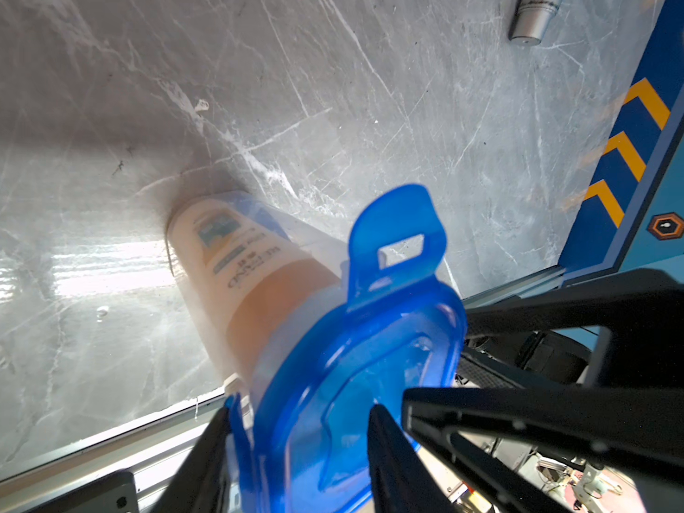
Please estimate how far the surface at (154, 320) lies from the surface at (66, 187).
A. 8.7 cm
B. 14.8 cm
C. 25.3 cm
A
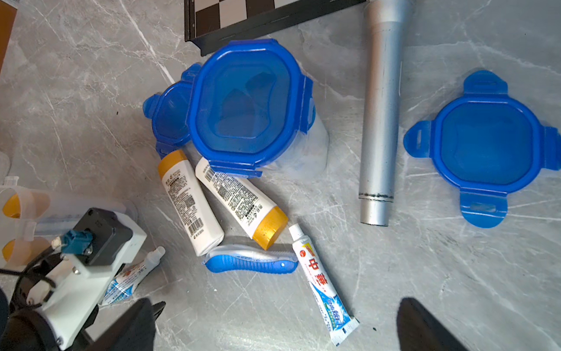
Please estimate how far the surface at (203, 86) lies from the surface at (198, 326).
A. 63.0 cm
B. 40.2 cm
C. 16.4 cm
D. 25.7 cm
D
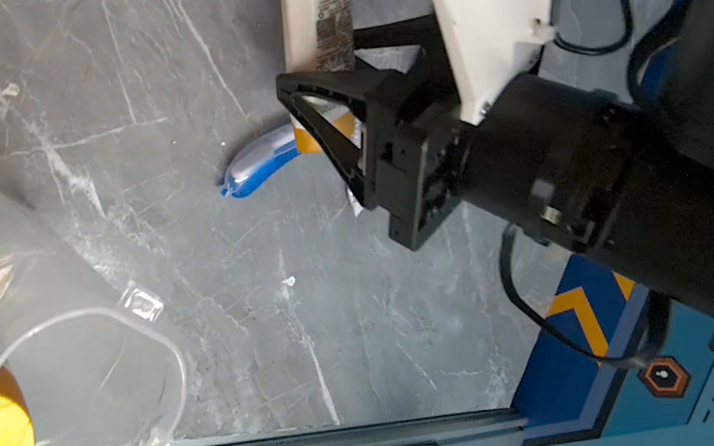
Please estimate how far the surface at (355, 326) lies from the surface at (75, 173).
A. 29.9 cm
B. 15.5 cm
A
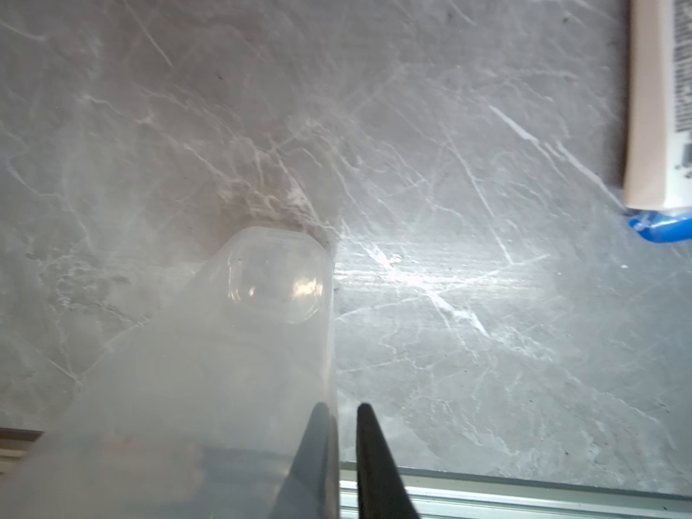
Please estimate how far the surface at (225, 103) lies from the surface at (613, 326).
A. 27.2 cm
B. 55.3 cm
A
